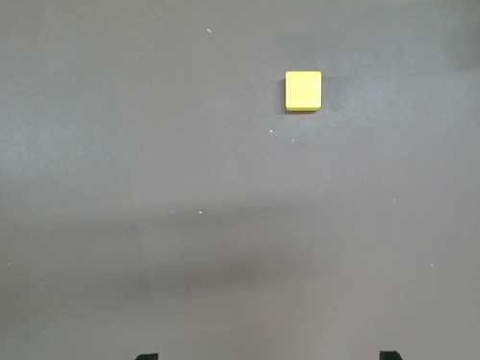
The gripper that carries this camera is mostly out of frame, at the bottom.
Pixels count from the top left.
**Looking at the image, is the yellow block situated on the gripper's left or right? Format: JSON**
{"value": "right"}

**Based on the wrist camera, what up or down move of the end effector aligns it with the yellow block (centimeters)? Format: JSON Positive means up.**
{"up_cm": 21.1}

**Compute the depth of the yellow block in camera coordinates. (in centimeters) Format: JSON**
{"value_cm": 52.2}

